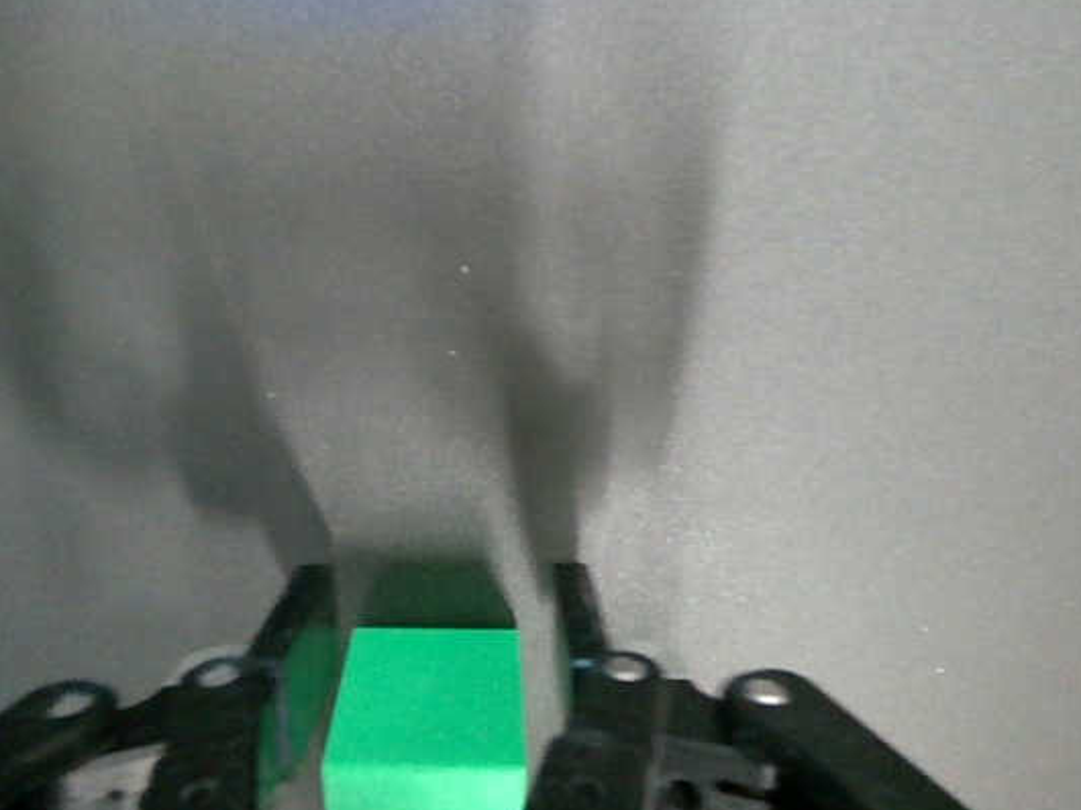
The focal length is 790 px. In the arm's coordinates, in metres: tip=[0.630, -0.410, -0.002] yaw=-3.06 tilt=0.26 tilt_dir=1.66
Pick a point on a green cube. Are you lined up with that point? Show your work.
Green cube: pixel (429, 713)
Going straight down, the gripper lands at: (444, 633)
Gap right in the image ≈ 0.000 m
Gap up in the image ≈ 0.013 m (as if seen from straight overhead; perspective puts the point's pixel below the landing spot)
Image right, in the arm's axes = (cos(yaw), sin(yaw)) = (cos(-3.06), sin(-3.06)) = (-0.997, -0.082)
Image up, in the arm's axes = (-sin(yaw), cos(yaw)) = (0.082, -0.997)
Move = gap right × image right + gap up × image up = 0.000 × (-0.997, -0.082) + 0.013 × (0.082, -0.997) = (0.001, -0.013) m
Goal = tip + move = (0.630, -0.410) + (0.001, -0.013) = (0.631, -0.423) m
Distance to move = √(0.001² + (-0.013)²) = 0.013 m
Lined up (within 0.02 m)? 0.013 < 0.02, so yes
